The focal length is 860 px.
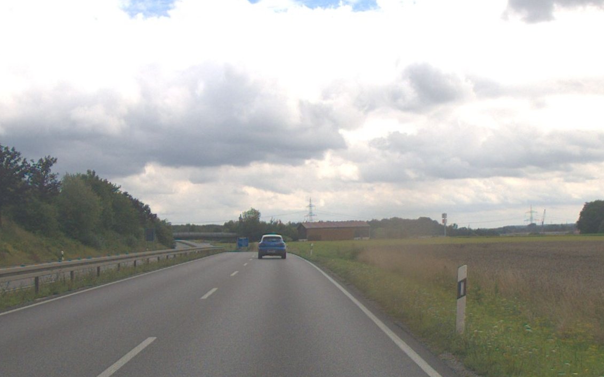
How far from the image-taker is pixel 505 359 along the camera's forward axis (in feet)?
31.7

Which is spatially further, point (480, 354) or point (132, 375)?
point (480, 354)

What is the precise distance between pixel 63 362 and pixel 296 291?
12.9 metres

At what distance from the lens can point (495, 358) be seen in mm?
9832

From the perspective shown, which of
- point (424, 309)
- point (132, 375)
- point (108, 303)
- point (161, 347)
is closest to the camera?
point (132, 375)

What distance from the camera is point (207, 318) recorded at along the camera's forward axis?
50.4 feet

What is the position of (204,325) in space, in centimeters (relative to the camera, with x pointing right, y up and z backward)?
(-163, -219, -1438)

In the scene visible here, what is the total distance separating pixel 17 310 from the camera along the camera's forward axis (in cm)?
1759

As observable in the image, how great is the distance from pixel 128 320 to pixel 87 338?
2.69m

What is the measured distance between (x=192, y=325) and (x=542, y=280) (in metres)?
10.7

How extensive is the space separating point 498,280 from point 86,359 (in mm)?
14381

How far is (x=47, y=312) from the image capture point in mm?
16905

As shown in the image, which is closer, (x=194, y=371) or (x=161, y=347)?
(x=194, y=371)

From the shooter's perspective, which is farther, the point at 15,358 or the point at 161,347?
the point at 161,347

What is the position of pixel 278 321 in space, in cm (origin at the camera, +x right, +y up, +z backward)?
(-42, -220, -1480)

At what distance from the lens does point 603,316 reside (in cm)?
1551

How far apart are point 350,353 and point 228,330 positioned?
285 centimetres

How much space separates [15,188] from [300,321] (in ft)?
217

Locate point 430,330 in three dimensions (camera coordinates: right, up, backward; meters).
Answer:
(1.97, -2.07, -13.08)

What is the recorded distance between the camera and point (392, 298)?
1865 centimetres

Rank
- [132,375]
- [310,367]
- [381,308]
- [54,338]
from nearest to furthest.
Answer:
1. [132,375]
2. [310,367]
3. [54,338]
4. [381,308]

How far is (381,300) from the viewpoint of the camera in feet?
64.6

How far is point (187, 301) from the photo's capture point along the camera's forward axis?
19576mm
